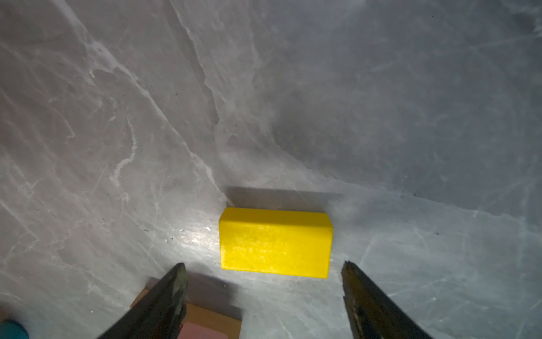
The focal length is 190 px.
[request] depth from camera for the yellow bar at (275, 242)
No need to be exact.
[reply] About 10cm.
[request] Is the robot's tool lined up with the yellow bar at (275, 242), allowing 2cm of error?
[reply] Yes.
